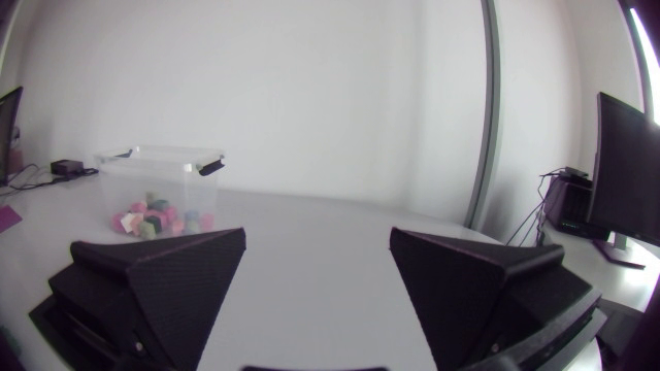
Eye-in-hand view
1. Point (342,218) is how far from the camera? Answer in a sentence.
The range from the camera to point (342,218) is 0.637 meters.
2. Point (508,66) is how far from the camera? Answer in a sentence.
The range from the camera to point (508,66) is 0.743 meters.
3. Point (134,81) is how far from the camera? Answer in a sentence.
The range from the camera to point (134,81) is 0.687 meters.
